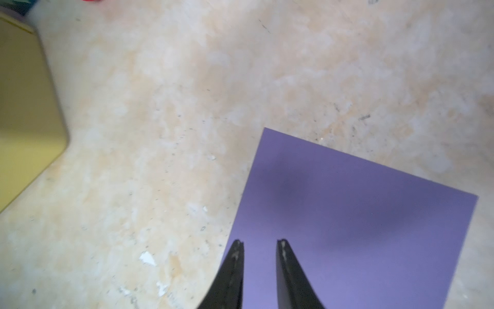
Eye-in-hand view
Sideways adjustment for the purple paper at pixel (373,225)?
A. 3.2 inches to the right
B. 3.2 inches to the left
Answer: A.
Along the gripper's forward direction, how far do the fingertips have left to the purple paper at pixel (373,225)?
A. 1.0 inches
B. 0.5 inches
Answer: A.
